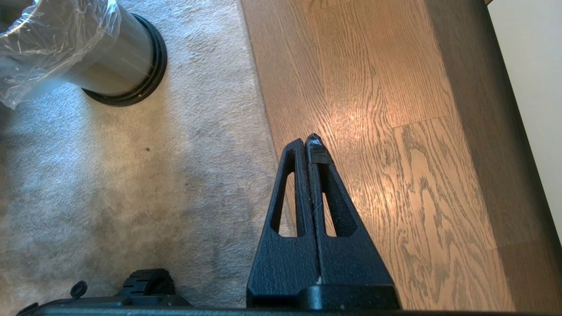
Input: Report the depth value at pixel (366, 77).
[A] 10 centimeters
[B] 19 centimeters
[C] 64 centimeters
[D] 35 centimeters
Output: [C]
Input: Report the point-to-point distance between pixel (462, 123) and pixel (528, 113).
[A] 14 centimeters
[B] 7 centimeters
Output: [A]
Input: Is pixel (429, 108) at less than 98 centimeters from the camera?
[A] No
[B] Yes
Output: [B]
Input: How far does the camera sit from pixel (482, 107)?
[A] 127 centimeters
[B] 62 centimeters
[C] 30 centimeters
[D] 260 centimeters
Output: [B]
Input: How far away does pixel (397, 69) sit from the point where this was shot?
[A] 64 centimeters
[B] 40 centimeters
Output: [A]
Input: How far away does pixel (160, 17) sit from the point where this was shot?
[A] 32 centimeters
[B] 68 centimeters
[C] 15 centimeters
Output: [B]
